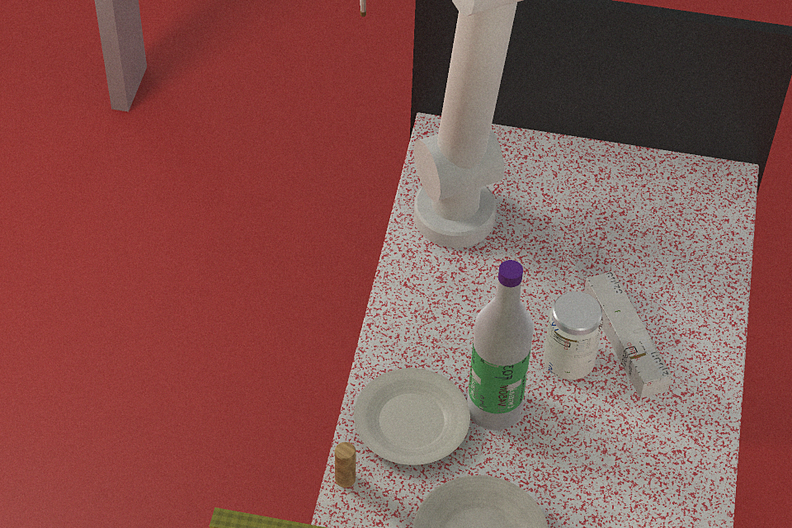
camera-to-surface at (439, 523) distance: 7 feet
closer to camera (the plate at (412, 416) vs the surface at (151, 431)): The plate at (412, 416)
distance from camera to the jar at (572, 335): 7 feet
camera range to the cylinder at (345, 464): 7 feet
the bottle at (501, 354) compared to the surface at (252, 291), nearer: The bottle at (501, 354)
